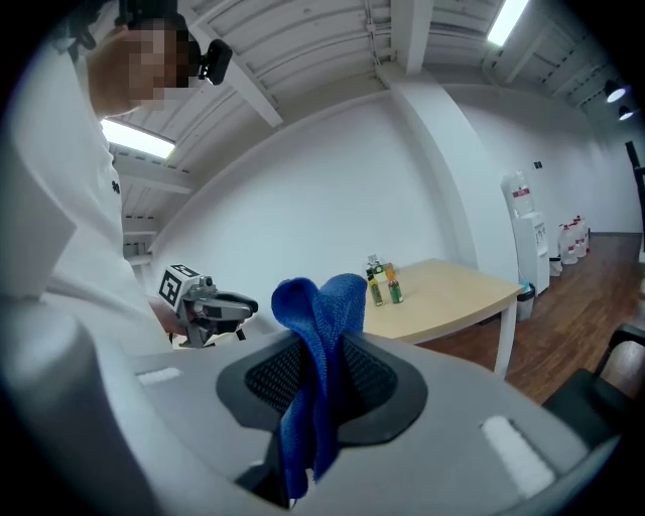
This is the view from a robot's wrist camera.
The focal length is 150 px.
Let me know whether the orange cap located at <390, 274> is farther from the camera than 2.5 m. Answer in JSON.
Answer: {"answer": false}
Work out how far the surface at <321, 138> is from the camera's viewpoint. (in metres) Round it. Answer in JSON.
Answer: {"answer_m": 1.4}
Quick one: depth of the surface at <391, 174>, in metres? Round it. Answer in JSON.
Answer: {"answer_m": 1.3}
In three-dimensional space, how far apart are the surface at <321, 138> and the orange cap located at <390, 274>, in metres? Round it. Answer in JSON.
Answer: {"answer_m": 1.6}
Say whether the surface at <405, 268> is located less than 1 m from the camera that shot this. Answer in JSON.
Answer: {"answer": false}
